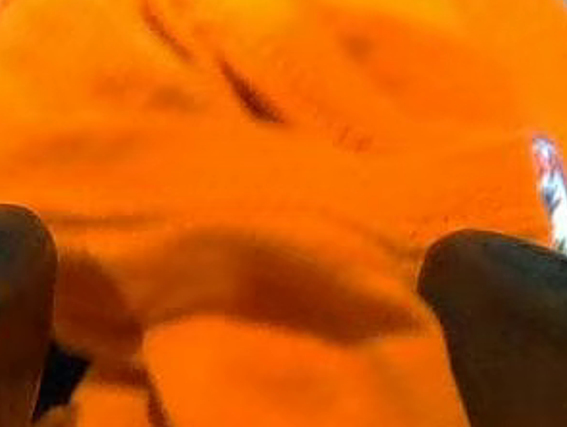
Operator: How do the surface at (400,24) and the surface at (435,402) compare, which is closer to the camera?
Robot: surface at (435,402)
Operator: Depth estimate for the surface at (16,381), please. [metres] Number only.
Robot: 0.080
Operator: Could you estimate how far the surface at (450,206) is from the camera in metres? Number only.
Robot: 0.123
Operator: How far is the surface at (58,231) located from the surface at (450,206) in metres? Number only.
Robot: 0.059
